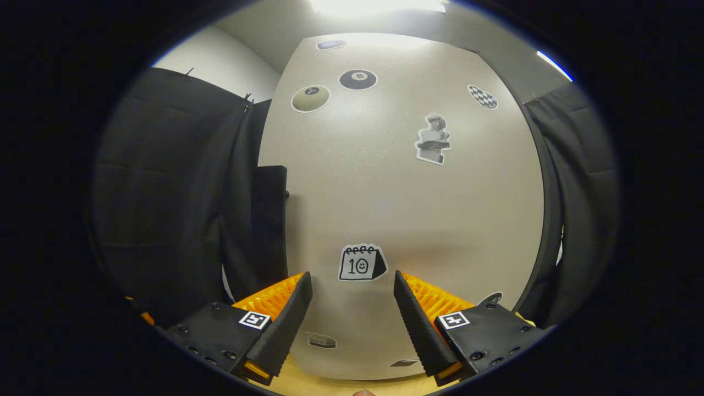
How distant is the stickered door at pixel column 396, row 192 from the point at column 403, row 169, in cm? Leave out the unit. 3
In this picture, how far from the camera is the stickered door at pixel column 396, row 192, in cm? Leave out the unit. 17
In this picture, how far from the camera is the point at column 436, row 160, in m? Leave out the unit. 0.17
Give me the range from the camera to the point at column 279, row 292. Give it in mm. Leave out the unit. 102
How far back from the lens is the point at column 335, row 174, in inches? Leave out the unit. 7
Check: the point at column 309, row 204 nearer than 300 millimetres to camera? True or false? True.
